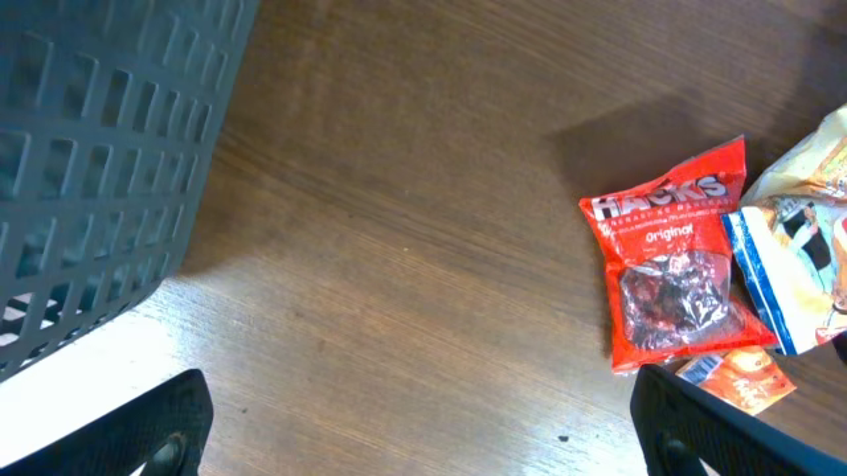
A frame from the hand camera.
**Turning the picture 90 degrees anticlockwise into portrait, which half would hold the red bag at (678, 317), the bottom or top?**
Top

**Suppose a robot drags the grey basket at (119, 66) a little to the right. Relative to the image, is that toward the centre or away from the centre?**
Toward the centre

